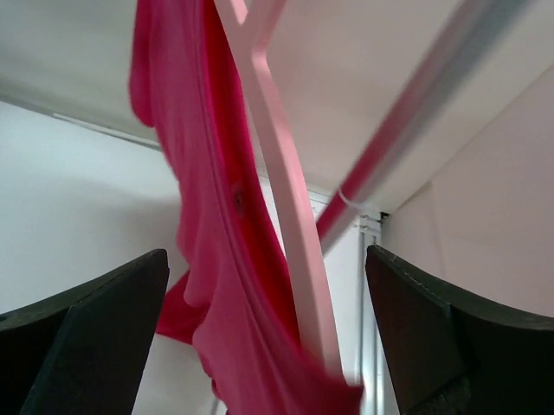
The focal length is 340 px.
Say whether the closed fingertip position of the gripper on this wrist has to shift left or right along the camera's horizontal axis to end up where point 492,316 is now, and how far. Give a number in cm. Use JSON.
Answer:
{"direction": "right", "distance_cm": 5.0}

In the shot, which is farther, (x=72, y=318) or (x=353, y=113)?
(x=353, y=113)

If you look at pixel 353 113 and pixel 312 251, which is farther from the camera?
pixel 353 113

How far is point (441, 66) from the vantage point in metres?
0.12

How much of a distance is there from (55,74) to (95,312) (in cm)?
72.4

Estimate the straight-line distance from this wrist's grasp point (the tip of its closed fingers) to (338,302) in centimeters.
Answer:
55.5

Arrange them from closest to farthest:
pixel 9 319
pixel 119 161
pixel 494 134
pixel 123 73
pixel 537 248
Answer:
pixel 9 319 < pixel 537 248 < pixel 494 134 < pixel 123 73 < pixel 119 161

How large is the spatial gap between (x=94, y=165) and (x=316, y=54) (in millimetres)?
466

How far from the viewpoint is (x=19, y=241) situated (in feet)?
1.81

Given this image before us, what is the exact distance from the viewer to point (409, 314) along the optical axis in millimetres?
99

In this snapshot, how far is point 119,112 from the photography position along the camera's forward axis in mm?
696

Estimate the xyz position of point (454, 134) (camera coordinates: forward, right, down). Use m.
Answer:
(0.608, 0.314, -0.136)

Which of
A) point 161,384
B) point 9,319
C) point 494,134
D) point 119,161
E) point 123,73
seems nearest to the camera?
point 9,319

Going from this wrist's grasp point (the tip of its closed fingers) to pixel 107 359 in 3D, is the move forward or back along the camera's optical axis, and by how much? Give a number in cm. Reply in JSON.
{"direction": "back", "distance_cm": 5.3}

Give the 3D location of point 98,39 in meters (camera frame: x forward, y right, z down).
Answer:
(0.568, -0.303, -0.287)

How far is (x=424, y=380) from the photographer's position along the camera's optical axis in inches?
3.53

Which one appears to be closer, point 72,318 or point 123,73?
point 72,318

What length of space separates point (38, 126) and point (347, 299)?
2.311 ft

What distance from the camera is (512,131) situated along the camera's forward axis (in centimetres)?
51.5

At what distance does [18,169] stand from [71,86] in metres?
0.19

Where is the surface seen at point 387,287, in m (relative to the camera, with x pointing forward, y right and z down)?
(0.119, 0.038, 0.027)

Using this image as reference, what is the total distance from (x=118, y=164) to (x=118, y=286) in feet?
2.13

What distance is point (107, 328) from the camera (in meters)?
0.10

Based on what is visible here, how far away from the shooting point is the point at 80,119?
2.346ft

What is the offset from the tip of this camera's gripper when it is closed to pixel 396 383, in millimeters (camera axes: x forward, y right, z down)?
(-38, 44, 38)

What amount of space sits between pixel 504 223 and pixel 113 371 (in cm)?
53.4

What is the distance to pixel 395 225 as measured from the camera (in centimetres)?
79.4
